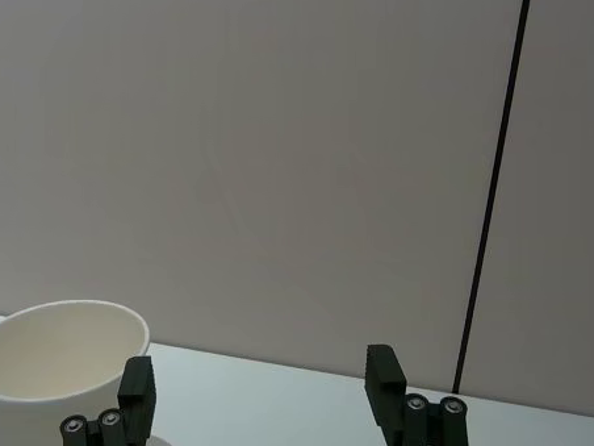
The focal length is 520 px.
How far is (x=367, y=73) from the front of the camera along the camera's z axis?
344mm

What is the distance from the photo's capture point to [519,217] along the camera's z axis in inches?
14.40

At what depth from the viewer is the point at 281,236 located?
0.404 metres

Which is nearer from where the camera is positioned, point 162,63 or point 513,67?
point 513,67

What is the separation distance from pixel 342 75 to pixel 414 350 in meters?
0.224

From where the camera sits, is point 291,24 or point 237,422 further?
point 237,422

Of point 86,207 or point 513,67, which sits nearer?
point 513,67

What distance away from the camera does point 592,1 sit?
30.6 centimetres

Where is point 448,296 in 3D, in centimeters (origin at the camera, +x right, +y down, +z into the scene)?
(11.3, 5.5, 40.0)

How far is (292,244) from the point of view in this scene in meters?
0.405

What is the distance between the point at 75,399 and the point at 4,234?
282 mm

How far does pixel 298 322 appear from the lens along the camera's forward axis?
434 millimetres

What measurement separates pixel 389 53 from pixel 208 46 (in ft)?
0.402

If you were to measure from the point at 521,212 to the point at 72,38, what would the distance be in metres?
0.342

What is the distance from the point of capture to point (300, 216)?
395 millimetres

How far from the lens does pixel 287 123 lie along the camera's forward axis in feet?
1.202

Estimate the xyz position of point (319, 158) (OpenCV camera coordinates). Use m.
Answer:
(0.016, -0.046, 0.374)

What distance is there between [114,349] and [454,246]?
0.242 metres

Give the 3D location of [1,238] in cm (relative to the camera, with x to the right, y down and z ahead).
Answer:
(-27.2, 1.5, 45.2)

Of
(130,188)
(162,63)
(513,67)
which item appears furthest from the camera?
(130,188)

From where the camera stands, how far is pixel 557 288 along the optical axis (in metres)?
0.381

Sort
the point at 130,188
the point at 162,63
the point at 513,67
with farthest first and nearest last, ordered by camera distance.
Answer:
the point at 130,188 > the point at 162,63 > the point at 513,67

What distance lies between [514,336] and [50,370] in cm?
32.6
